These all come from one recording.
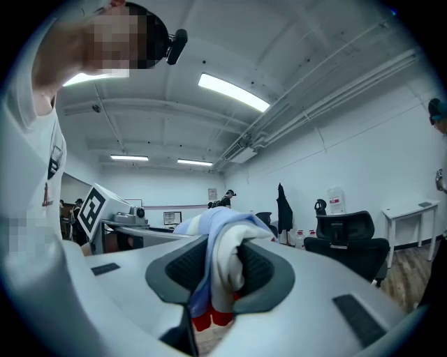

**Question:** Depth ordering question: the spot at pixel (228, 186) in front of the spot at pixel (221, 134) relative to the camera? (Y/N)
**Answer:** N

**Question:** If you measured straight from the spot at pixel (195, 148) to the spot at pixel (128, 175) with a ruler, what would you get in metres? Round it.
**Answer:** About 2.7 m

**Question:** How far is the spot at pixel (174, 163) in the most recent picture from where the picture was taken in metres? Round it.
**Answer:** About 3.8 m

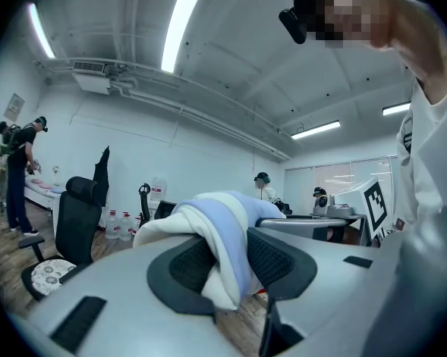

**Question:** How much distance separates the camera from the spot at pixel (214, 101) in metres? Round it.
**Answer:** About 2.4 m

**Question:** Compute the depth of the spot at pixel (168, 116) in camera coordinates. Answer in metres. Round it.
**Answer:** About 2.3 m

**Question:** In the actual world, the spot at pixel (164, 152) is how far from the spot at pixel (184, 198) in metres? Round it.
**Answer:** About 1.1 m

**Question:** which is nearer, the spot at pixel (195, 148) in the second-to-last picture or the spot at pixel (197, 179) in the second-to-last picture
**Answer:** The spot at pixel (195, 148) in the second-to-last picture

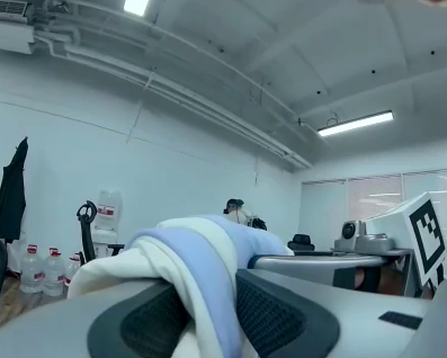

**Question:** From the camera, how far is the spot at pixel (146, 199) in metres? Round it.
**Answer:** About 2.1 m

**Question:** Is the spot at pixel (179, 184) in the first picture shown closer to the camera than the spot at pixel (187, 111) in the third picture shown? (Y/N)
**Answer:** N

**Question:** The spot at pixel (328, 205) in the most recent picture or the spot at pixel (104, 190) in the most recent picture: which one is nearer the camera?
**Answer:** The spot at pixel (104, 190) in the most recent picture

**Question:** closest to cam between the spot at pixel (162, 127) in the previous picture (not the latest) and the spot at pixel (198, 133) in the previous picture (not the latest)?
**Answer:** The spot at pixel (162, 127) in the previous picture (not the latest)

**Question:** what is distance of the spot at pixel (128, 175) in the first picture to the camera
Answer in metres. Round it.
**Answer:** About 3.1 m

